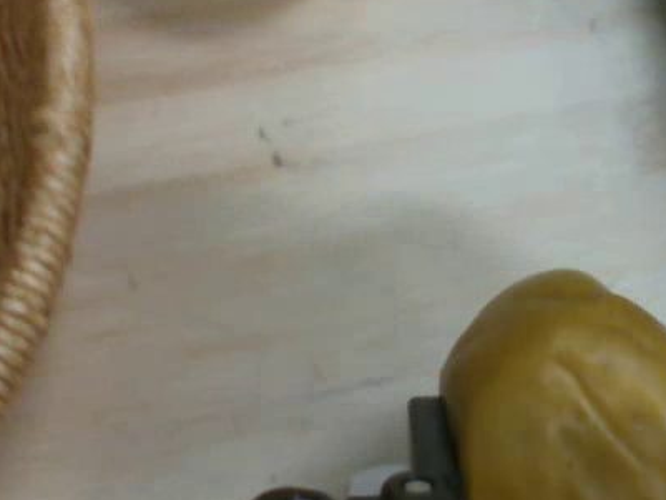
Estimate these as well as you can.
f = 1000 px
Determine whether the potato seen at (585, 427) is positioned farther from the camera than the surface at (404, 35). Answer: nope
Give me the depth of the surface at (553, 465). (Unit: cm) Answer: Approximately 15.0 cm.
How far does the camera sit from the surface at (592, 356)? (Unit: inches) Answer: The camera is 6.2 in from the surface at (592, 356).
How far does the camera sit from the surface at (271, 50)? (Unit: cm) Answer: Maybe 27.8 cm.
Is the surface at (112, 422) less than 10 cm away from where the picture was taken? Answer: nope
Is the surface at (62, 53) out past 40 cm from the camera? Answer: nope
